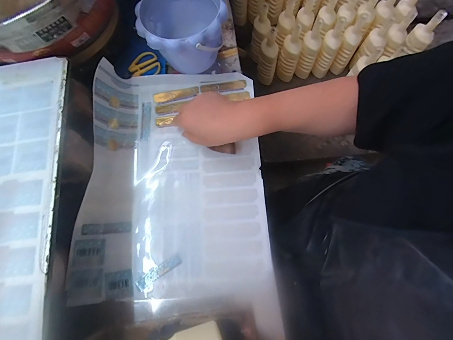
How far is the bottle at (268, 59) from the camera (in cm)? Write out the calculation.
Edges: (273, 26), (263, 84)
True size ~ 24.7 cm
Size in the image = sqrt((273 - 263)**2 + (84 - 26)**2) = 59 px
Focal length ~ 230 px
Depth = focal length * true size / size in the image = 230 * 24.7 / 59 = 96.3 cm
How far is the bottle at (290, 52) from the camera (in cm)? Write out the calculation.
Edges: (299, 23), (282, 80)
True size ~ 24.8 cm
Size in the image = sqrt((299 - 282)**2 + (80 - 23)**2) = 59 px
Depth = focal length * true size / size in the image = 230 * 24.8 / 59 = 96.7 cm
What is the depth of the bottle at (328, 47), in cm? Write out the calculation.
Edges: (342, 16), (317, 78)
True size ~ 27.9 cm
Size in the image = sqrt((342 - 317)**2 + (78 - 16)**2) = 67 px
Depth = focal length * true size / size in the image = 230 * 27.9 / 67 = 95.8 cm
